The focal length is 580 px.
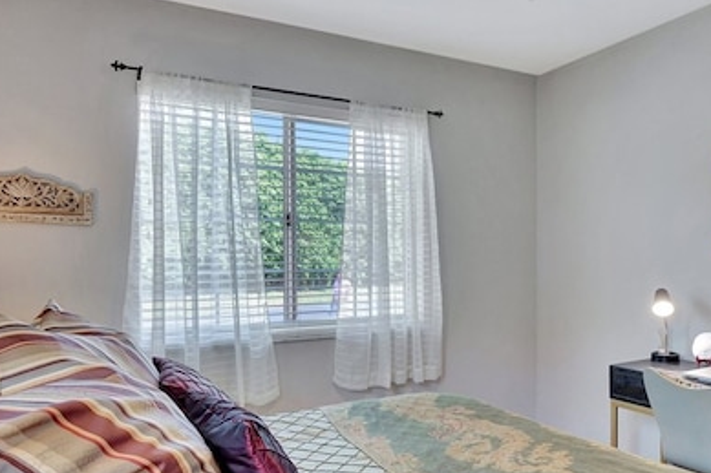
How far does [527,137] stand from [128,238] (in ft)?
8.75

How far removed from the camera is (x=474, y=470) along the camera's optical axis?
164 centimetres

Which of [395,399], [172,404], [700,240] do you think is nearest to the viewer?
[172,404]

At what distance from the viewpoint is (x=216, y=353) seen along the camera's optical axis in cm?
308

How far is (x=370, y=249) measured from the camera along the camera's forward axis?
11.4 feet

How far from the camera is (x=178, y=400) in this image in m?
1.33

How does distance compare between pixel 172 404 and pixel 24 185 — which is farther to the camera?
pixel 24 185

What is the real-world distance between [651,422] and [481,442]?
6.19 ft

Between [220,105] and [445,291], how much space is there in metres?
1.75

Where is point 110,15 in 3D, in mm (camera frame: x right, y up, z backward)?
(-1174, 1065, -3029)

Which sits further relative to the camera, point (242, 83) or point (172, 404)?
point (242, 83)

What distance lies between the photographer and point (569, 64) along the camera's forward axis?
12.6ft

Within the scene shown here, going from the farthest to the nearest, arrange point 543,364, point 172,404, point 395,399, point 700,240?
point 543,364 → point 700,240 → point 395,399 → point 172,404

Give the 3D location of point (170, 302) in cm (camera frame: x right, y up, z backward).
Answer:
(-90, -33, -297)

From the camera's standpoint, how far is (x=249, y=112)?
323 cm

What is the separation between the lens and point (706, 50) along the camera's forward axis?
2.95 meters

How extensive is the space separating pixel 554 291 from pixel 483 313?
1.73 ft

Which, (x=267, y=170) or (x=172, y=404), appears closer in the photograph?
(x=172, y=404)

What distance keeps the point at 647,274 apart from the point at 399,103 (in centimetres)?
182

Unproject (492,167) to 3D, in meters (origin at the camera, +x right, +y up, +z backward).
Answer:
(0.95, 0.47, -3.95)

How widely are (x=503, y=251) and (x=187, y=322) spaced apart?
2124 millimetres

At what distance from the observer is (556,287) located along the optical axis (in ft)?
12.7

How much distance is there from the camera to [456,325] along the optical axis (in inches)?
148
